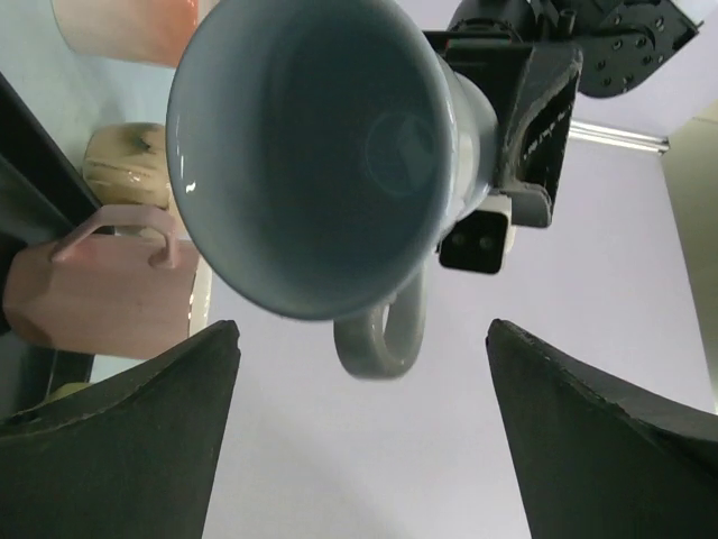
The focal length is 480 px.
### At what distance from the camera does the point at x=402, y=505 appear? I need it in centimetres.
67.3 cm

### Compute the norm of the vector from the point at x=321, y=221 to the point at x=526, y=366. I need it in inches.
2.5 in

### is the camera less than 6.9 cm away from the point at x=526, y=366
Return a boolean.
false

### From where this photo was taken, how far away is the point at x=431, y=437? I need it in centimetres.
71.6 cm

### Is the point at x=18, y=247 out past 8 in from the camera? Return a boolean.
true

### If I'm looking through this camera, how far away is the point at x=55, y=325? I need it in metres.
0.278 m

